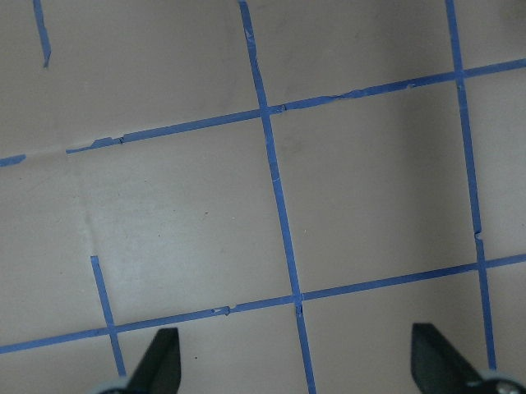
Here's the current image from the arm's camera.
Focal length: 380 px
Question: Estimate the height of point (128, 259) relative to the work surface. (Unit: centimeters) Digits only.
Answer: 0.0

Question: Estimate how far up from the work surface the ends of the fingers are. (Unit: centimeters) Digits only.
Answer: 32.3

